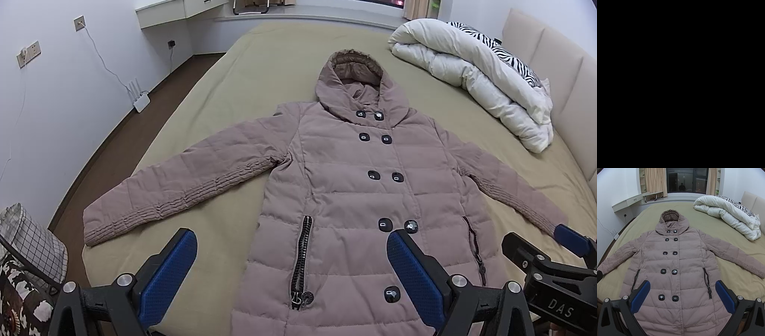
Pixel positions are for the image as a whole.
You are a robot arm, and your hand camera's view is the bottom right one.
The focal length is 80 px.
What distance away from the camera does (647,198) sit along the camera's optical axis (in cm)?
207.3

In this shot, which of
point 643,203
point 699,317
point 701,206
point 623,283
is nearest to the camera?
point 699,317

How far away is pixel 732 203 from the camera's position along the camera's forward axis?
0.726m

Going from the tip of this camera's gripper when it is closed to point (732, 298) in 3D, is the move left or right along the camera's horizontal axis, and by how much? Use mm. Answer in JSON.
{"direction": "right", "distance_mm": 54}

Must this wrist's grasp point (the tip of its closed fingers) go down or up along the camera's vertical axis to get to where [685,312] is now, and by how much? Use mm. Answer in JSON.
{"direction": "down", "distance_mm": 176}

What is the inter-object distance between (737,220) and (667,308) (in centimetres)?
100.9

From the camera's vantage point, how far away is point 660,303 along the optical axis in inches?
9.87

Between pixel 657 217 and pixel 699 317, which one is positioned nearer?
pixel 699 317

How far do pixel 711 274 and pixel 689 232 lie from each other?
341mm

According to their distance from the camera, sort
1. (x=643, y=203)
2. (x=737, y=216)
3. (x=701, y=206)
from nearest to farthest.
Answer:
(x=737, y=216) < (x=701, y=206) < (x=643, y=203)

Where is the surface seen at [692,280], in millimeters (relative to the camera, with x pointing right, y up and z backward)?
(47, -120, -319)

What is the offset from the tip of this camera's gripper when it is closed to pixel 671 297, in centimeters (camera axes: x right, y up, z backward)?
(-3.9, -13.0, -14.3)

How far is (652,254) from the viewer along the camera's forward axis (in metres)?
0.420

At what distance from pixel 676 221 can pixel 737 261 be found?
1.902 feet

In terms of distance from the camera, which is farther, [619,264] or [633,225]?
[633,225]

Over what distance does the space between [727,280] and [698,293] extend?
0.162 m

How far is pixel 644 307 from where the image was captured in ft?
0.766

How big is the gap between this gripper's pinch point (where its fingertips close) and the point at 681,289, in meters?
0.197

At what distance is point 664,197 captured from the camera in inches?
95.06

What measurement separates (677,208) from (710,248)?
3.069ft

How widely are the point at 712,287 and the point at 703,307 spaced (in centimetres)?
9.4

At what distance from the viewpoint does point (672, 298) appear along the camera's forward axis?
268 millimetres

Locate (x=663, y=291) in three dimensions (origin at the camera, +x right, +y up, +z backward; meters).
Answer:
(-0.070, -0.156, -0.285)

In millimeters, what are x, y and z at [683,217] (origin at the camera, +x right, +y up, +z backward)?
(23, 294, -632)

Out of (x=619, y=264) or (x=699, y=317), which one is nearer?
(x=699, y=317)

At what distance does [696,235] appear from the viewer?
53.8cm

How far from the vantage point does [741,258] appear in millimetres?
390
